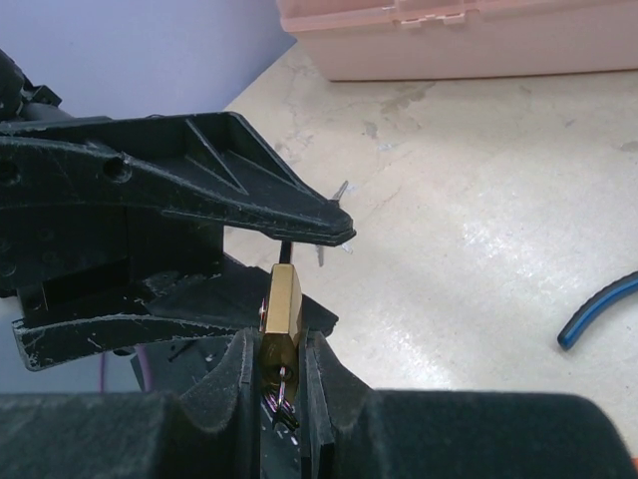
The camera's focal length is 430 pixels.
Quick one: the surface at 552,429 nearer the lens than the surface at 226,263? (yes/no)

Yes

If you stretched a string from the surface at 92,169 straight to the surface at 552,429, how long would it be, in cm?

~14.4 centimetres

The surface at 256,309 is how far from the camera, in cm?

~17.4 centimetres

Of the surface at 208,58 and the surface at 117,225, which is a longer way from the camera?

The surface at 208,58

